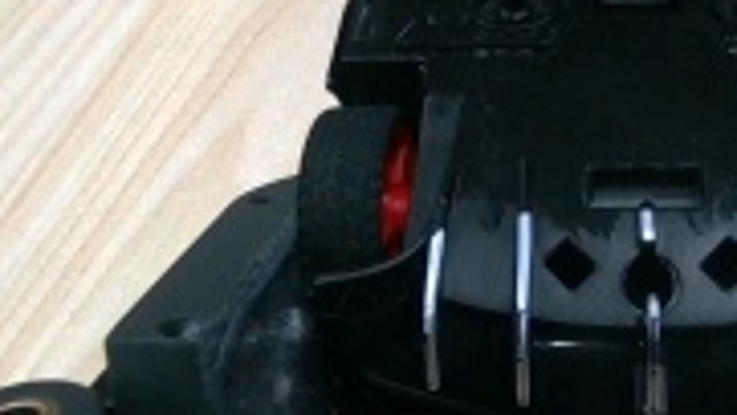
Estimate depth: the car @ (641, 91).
I'd say 0.078 m.
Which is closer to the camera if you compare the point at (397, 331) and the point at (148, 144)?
The nearer one is the point at (397, 331).
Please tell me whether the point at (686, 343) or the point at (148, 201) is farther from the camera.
Probably the point at (148, 201).
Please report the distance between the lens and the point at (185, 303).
Roughly 0.071 m.
